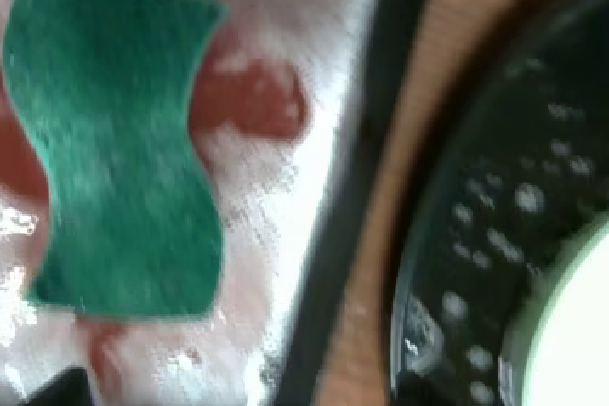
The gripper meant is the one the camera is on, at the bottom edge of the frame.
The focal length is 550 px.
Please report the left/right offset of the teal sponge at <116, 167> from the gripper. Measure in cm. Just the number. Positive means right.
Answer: -4.2
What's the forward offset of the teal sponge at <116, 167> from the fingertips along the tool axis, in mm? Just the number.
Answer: 102
